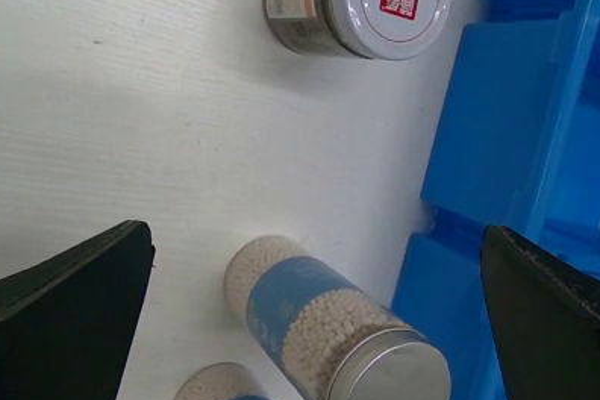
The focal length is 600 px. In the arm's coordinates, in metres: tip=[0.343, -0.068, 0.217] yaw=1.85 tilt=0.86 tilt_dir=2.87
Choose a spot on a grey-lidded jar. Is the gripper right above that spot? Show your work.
Grey-lidded jar: pixel (364, 368)
Where the gripper would land: (133, 143)
Error right in the image ≈ 0.055 m
Error up in the image ≈ -0.080 m
Image right, in the arm's axes = (cos(yaw), sin(yaw)) = (cos(1.85), sin(1.85)) = (-0.276, 0.961)
Image up, in the arm's axes = (-sin(yaw), cos(yaw)) = (-0.961, -0.276)
Move = error right × image right + error up × image up = 0.055 × (-0.276, 0.961) + (-0.080) × (-0.961, -0.276) = (0.062, 0.075) m
Target = tip + move = (0.343, -0.068) + (0.062, 0.075) = (0.405, 0.007) m
Length of the move = √(0.062² + 0.075²) = 0.097 m
Lined up (within 0.02 m)? 0.097 ≥ 0.02, so no
